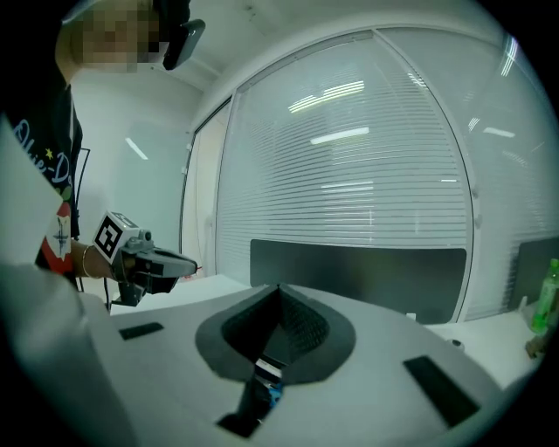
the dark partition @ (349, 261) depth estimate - 36.6 centimeters
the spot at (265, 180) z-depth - 63.2 centimeters
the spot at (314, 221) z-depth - 48.7 centimeters
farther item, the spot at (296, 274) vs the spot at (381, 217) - The spot at (296, 274)
